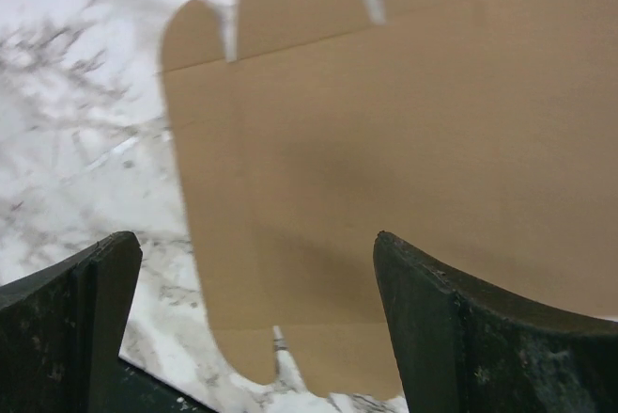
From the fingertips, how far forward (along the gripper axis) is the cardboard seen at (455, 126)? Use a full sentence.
Projected onto the approach axis, the distance from the fingertips to the cardboard seen at (455, 126) comes to 8.5 centimeters.
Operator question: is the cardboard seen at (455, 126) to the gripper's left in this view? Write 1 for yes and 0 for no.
0
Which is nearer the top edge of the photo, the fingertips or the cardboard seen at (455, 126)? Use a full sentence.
The cardboard seen at (455, 126) is closer to the top edge than the fingertips.
